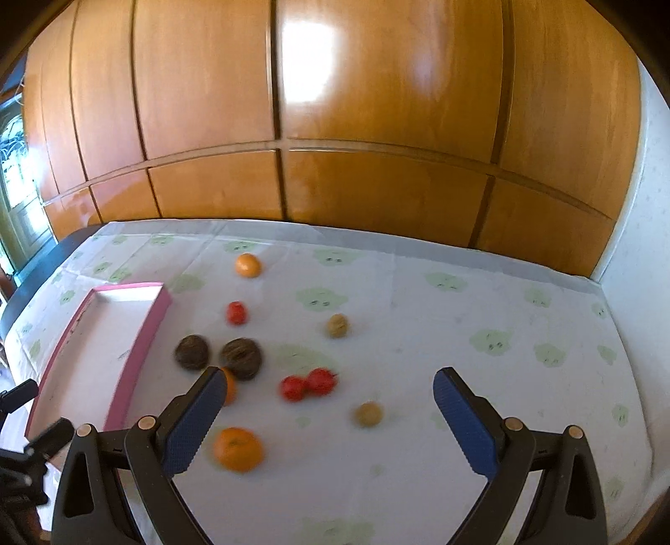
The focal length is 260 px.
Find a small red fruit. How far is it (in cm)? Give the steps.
Location: (322, 379)
Edges: (312, 393), (329, 369)
Size in the image = sqrt((329 - 312)**2 + (393 - 369)**2) = 29 px
Physical size ~ 2.8 cm
Depth = focal length * physical size / size in the image = 260 * 2.8 / 29 = 25.1 cm
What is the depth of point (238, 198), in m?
0.501
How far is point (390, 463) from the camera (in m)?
0.189
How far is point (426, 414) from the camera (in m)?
0.223
